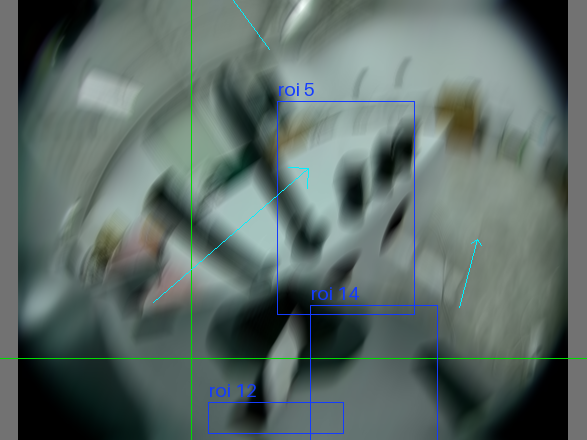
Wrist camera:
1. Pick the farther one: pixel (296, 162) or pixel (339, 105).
pixel (339, 105)
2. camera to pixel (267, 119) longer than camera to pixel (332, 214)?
yes
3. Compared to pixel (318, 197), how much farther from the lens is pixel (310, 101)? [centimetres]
198 cm
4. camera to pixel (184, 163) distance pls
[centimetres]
252 cm
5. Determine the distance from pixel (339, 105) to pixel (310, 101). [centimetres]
90 cm
